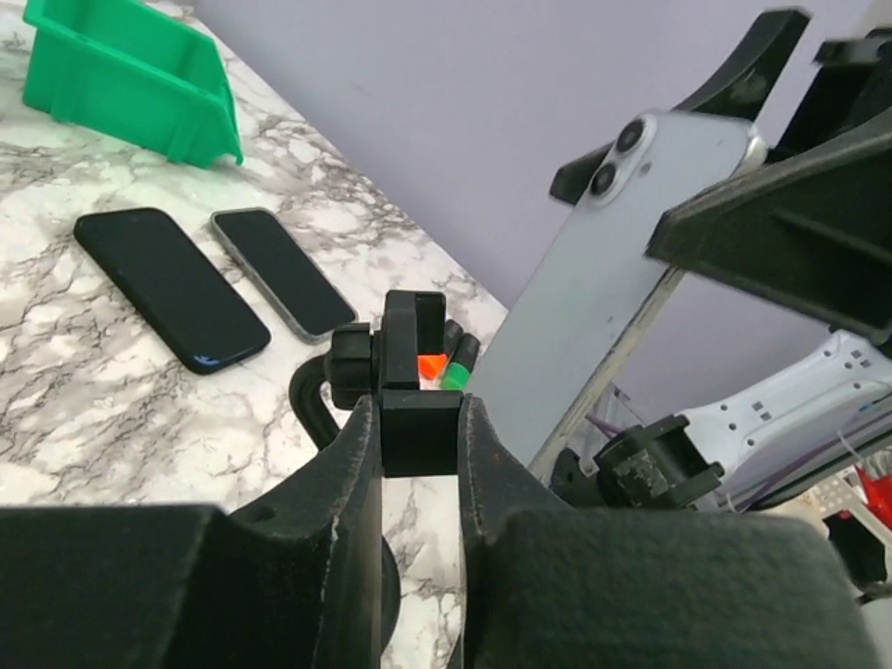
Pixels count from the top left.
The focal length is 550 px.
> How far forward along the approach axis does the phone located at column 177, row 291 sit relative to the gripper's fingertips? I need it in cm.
20.7
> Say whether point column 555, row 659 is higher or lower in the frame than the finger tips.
lower
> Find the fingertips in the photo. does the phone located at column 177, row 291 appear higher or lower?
higher
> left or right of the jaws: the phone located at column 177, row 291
left
